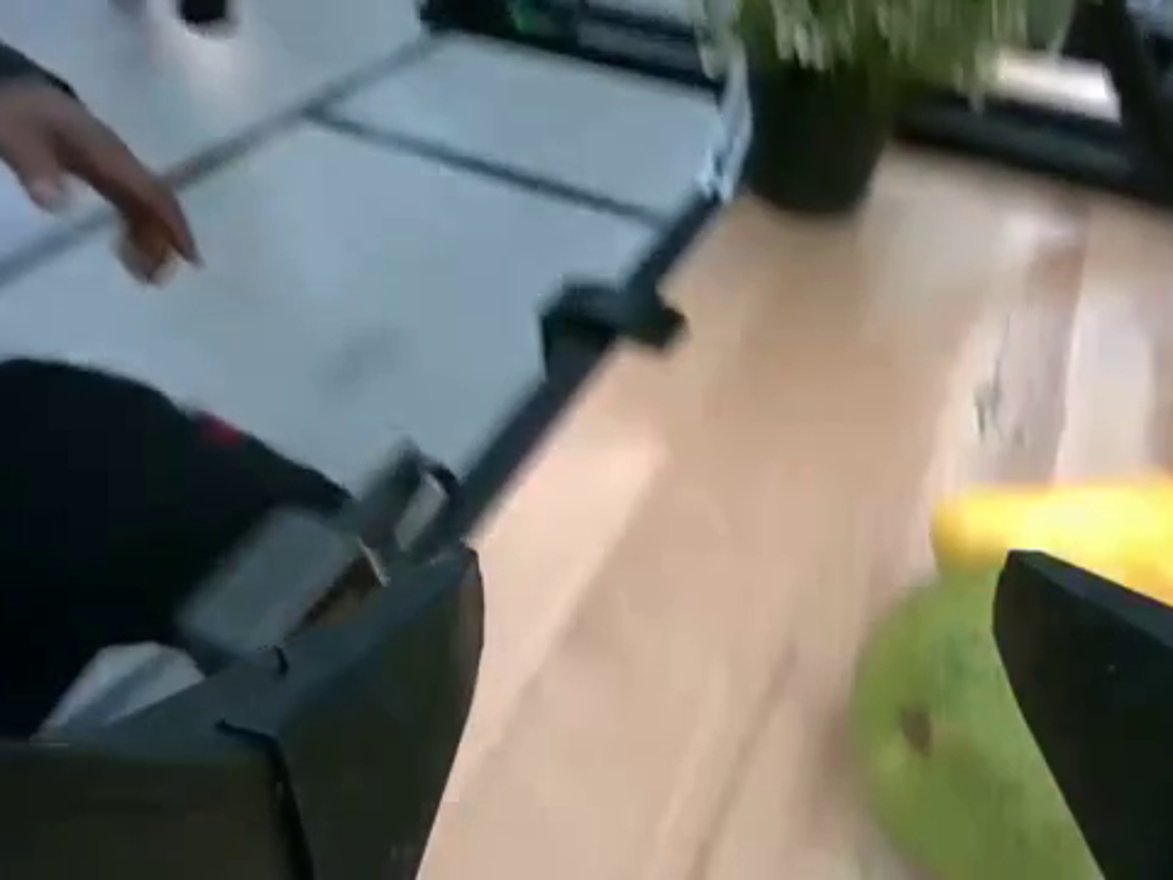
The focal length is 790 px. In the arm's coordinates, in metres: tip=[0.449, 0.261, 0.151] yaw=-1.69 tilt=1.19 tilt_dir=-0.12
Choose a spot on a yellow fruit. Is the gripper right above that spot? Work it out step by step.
Yellow fruit: at (1144, 551)
Spot straight below the gripper: below the picture
Offset right in the picture: about 0.132 m
Offset up in the picture: about 0.078 m
Picture right, in the arm's axes = (cos(yaw), sin(yaw)) = (cos(-1.69), sin(-1.69)) = (-0.119, -0.993)
Picture up, in the arm's axes = (-sin(yaw), cos(yaw)) = (0.993, -0.119)
Move = offset right * picture right + offset up * picture up = 0.132 * (-0.119, -0.993) + 0.078 * (0.993, -0.119) = (0.062, -0.140) m
Target = tip + move = (0.449, 0.261) + (0.062, -0.140) = (0.511, 0.121) m
Length of the move = sqrt(0.062^2 + (-0.140)^2) = 0.153 m
Lined up (within 0.02 m)? 0.153 >= 0.02, so no
